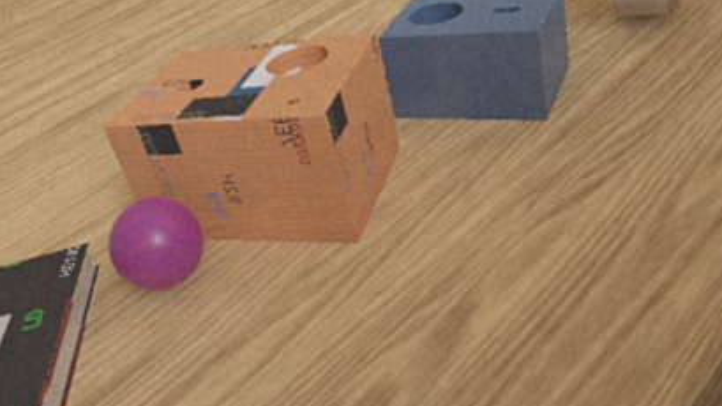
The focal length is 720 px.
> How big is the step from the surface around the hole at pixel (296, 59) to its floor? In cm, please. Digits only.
1
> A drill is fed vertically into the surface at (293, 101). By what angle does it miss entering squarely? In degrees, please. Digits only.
0
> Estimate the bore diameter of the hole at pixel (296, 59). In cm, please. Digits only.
3
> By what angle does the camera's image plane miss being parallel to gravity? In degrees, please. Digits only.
34
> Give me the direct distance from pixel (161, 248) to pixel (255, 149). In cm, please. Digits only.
5
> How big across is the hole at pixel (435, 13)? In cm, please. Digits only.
3
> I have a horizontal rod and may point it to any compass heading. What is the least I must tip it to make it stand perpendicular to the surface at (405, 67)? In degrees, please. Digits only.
0
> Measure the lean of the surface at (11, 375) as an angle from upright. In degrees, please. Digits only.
90
